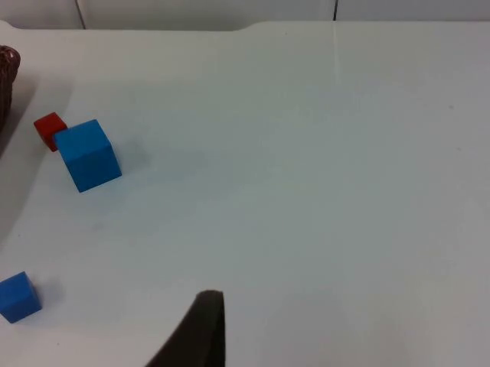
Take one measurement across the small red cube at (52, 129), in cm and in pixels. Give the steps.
Actual size ≈ 3.0 cm
Opposite edges: (42, 138), (63, 121)
Size in pixels = sqrt((63 - 42)^2 + (138 - 121)^2) = 27 px
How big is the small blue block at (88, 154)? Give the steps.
Actual size ≈ 6.7 cm
Opposite edges: (74, 126), (102, 183)
Size in pixels = sqrt((102 - 74)^2 + (183 - 126)^2) = 64 px
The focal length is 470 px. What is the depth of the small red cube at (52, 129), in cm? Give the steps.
Depth = focal length * actual size / size in pixels = 470 * 3.0 / 27 = 52.2 cm
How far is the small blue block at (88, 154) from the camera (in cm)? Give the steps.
Depth = focal length * actual size / size in pixels = 470 * 6.7 / 64 = 49.2 cm
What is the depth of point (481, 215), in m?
0.476
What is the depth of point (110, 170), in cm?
51.3
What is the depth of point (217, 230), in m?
0.474
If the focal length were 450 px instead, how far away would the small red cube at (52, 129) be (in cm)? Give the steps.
Depth = focal length * actual size / size in pixels = 450 * 3.0 / 27 = 50.0 cm
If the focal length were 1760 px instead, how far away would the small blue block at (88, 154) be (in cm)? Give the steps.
Depth = focal length * actual size / size in pixels = 1760 * 6.7 / 64 = 184.2 cm
